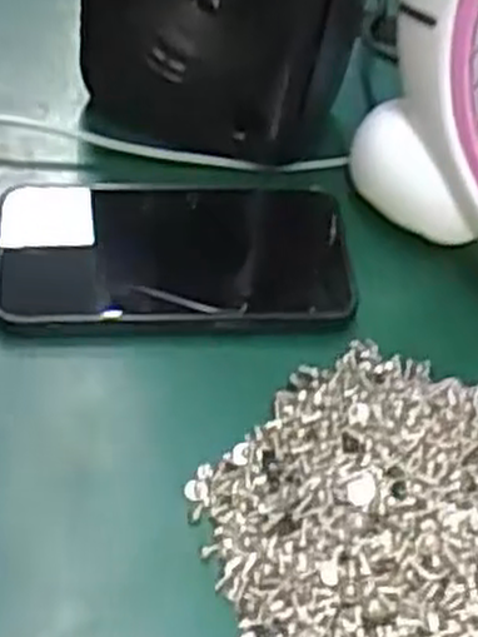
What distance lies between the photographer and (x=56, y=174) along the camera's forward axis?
0.426 meters

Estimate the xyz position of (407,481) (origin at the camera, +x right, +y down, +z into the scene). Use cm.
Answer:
(6.0, 5.7, 34.7)

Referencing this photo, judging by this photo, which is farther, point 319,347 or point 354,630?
point 319,347

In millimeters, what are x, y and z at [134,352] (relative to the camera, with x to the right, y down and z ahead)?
(-41, 13, 384)

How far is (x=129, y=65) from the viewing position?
417 millimetres

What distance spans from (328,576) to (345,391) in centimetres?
7.8

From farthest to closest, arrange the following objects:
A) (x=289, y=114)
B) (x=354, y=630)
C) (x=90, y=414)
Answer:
1. (x=289, y=114)
2. (x=90, y=414)
3. (x=354, y=630)

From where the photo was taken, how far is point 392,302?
0.465 meters

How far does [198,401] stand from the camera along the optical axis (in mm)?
374

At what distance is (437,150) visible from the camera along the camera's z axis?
0.389m

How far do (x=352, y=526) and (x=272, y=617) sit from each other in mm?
40

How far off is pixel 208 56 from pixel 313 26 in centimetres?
5.3

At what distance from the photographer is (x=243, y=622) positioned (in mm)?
326

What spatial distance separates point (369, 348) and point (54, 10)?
23.6 cm

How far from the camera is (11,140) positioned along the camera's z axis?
42.5 cm

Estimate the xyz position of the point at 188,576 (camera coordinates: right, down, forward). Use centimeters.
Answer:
(-1.7, 8.8, 33.6)

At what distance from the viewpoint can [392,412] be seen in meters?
0.371

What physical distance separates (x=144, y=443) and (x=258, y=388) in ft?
0.165

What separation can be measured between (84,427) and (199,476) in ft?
0.150

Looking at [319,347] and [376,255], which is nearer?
[319,347]

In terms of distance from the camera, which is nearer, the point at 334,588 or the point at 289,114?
the point at 334,588

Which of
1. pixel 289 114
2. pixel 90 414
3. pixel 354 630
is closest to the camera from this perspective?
pixel 354 630

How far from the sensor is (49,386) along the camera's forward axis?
1.192ft
